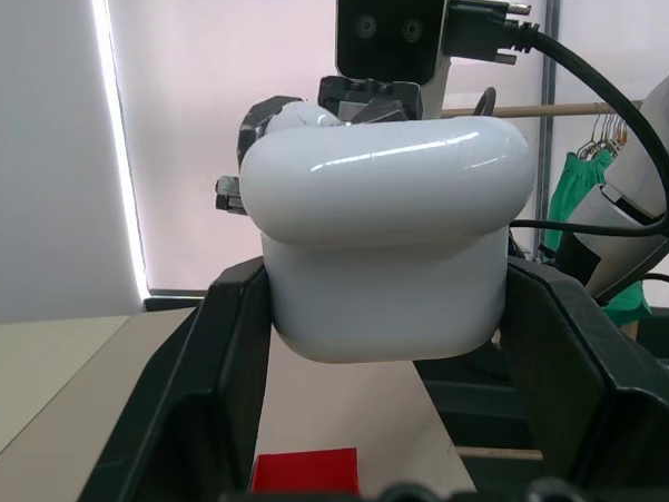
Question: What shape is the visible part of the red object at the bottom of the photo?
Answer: The visible part of it is roughly rectangular.

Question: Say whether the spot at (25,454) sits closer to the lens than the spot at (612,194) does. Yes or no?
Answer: no

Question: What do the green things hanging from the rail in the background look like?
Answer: They look like green garments or pieces of cloth on hangers.

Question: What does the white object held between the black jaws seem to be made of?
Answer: It seems to be made of smooth, glossy plastic.

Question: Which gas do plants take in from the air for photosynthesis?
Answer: Carbon dioxide

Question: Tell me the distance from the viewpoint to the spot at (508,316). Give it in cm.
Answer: 9.2 cm

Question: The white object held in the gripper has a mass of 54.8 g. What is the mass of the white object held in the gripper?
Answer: 54.8 g

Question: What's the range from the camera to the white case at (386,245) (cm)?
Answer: 8.2 cm

